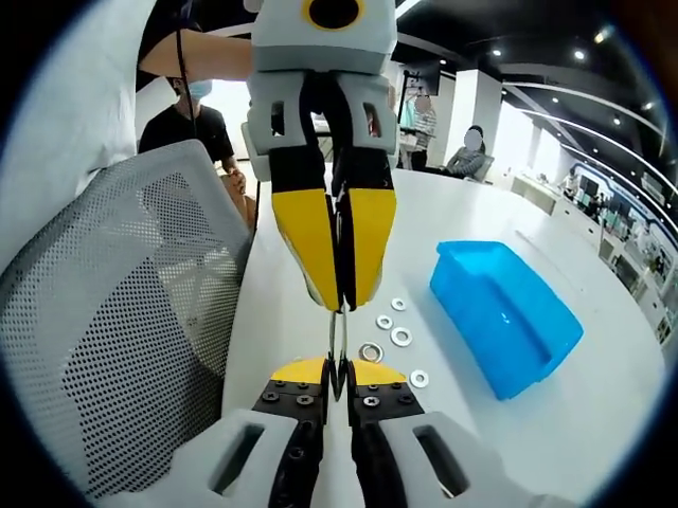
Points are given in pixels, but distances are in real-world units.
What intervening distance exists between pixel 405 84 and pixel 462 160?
3.425ft

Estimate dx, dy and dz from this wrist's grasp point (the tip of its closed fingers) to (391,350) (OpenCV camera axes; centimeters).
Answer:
(3.7, 1.3, 4.2)

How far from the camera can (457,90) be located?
3050 millimetres

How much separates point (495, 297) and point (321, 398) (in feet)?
0.813

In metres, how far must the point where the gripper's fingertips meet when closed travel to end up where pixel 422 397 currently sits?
0.068

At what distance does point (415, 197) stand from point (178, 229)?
1.582ft

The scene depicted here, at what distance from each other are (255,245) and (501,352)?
289 mm

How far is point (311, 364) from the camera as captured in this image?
0.101 metres

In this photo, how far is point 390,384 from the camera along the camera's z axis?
80 millimetres

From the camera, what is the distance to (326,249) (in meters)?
0.079

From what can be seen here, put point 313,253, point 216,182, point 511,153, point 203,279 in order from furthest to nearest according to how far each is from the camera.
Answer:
point 511,153 > point 216,182 > point 203,279 > point 313,253

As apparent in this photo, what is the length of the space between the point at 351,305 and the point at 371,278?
0.014m

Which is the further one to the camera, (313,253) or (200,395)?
(200,395)

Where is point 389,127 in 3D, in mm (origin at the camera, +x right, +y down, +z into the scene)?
(24, -66, 96)

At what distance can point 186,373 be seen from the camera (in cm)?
12.6

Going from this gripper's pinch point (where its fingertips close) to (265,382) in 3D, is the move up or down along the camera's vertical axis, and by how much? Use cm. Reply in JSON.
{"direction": "down", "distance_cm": 2.5}

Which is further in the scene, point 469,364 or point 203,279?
point 203,279

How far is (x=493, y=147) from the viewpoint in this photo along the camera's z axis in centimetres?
334.8

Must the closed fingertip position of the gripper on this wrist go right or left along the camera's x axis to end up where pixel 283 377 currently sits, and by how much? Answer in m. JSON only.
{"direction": "left", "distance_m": 0.029}

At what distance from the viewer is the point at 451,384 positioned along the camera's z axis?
0.459ft

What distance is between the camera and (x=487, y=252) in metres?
0.236

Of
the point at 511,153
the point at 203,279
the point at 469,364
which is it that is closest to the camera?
the point at 469,364

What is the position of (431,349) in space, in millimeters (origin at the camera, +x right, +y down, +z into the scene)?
(77, 78, 169)

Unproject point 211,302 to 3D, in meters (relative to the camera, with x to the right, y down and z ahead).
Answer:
(-0.128, 0.043, 0.192)

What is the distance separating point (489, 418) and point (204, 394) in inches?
8.84

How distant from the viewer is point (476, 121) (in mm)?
3007
